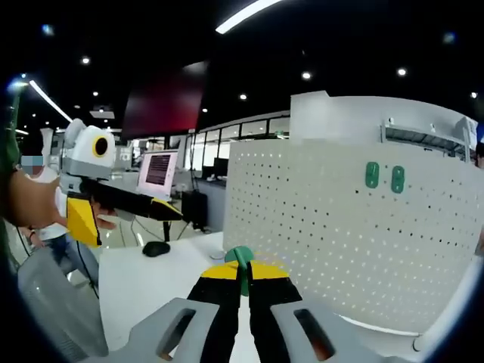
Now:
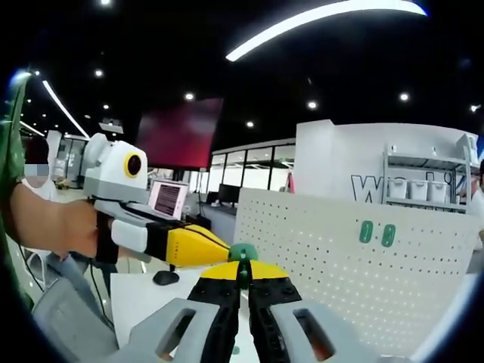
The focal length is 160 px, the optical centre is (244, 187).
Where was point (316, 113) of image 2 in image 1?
[311, 83]
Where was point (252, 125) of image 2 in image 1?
[245, 97]
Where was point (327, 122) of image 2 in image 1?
[322, 94]
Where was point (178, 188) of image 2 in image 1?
[168, 156]
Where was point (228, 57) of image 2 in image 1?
[217, 29]
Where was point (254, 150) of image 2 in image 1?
[248, 123]
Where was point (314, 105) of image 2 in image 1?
[308, 76]
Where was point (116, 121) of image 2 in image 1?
[106, 107]
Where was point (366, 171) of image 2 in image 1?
[363, 143]
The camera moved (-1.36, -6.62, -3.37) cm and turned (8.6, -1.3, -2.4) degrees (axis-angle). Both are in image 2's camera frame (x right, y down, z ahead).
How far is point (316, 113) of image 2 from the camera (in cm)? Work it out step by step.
In image 1: (311, 83)
Lens distortion: too large to triangulate
Depth ≈ 275.6 cm
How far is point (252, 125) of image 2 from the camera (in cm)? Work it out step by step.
In image 1: (245, 97)
Lens distortion: too large to triangulate
Depth ≈ 337.8 cm
